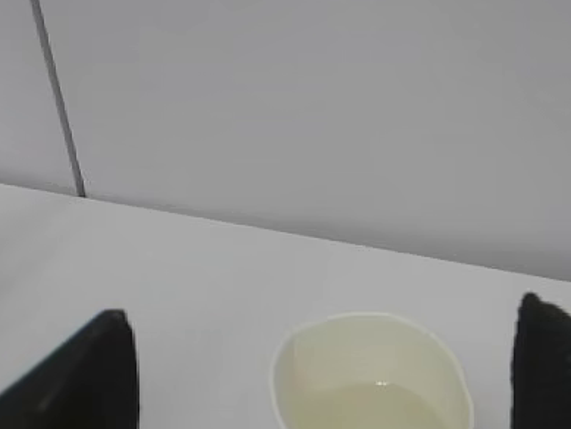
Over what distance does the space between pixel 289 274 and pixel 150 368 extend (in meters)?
0.105

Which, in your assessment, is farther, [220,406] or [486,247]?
[486,247]

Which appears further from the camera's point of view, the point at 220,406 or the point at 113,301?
the point at 113,301

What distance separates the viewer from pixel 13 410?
0.089 m

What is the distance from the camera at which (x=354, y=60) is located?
16.44 inches

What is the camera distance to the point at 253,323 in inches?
16.19

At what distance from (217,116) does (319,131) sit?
0.073m

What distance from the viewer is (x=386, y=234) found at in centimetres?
47.2

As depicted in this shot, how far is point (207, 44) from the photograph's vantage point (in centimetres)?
45.5

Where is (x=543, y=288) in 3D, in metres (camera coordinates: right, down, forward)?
(0.149, 0.043, 0.409)

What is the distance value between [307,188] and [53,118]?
20.4cm

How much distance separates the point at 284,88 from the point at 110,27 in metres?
0.126

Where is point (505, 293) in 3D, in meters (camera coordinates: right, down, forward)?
(0.127, 0.045, 0.409)

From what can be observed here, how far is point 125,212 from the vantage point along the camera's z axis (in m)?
0.540

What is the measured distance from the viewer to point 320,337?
0.268 metres

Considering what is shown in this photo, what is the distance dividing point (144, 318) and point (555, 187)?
9.80 inches

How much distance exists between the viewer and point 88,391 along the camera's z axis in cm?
10.0

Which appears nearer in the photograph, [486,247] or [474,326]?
[474,326]

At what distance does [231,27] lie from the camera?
1.448 feet

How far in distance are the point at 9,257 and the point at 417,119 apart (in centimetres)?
28.8

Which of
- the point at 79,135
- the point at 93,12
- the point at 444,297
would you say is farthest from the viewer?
the point at 79,135

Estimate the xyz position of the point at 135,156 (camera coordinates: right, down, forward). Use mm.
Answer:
(-108, -42, 531)

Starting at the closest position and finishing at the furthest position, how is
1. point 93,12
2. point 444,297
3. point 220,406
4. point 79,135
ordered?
point 220,406, point 444,297, point 93,12, point 79,135
